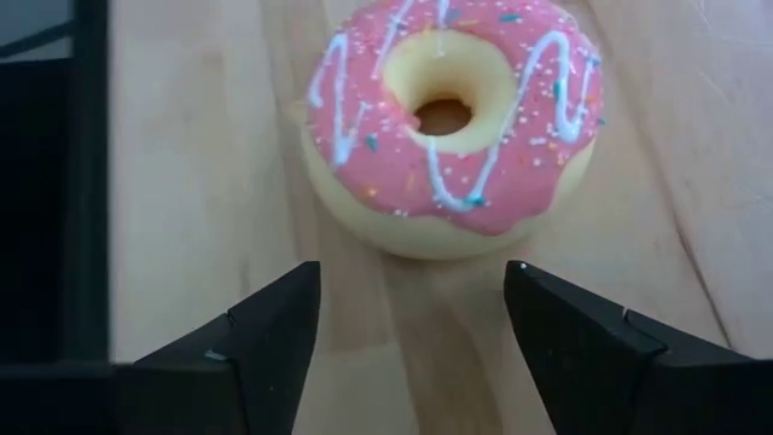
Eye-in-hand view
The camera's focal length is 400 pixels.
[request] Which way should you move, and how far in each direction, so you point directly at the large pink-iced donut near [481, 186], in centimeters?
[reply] right by 1.2 centimetres, up by 3.0 centimetres
